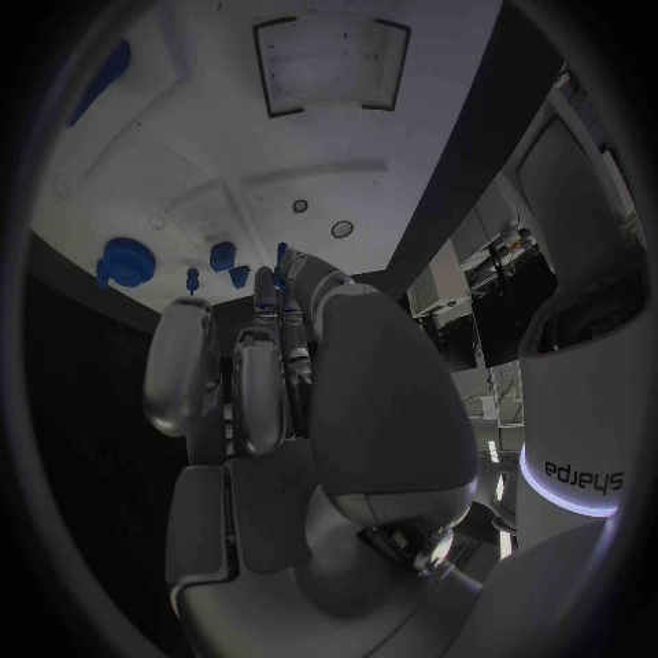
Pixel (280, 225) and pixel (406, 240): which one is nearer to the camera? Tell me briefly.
Between pixel (280, 225) and pixel (406, 240), the one closer to the camera is pixel (280, 225).
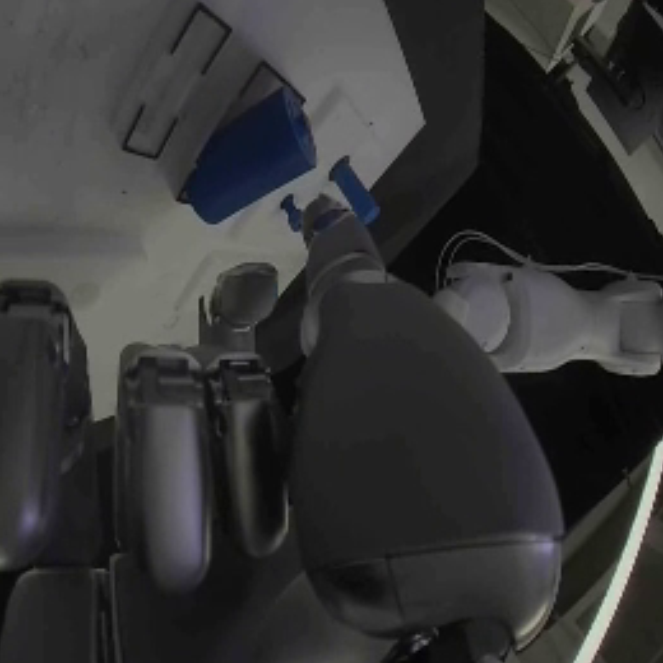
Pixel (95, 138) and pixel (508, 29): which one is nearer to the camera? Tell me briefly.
Between pixel (95, 138) and pixel (508, 29), the one closer to the camera is pixel (95, 138).
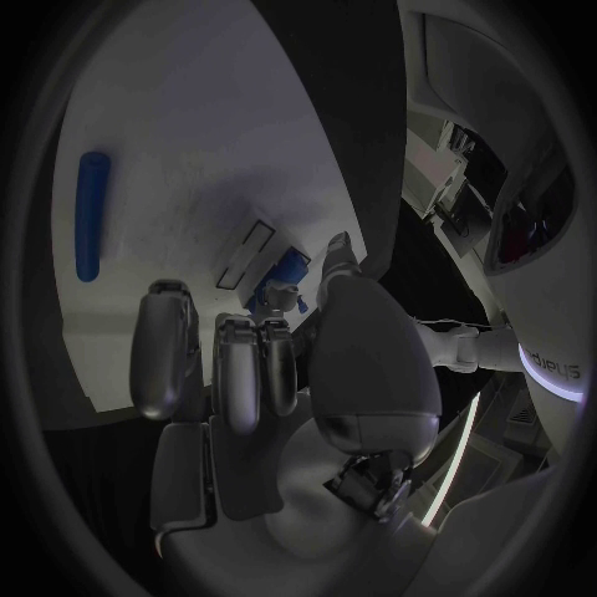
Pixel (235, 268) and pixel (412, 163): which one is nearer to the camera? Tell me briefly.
Between pixel (235, 268) and pixel (412, 163), the one closer to the camera is pixel (235, 268).
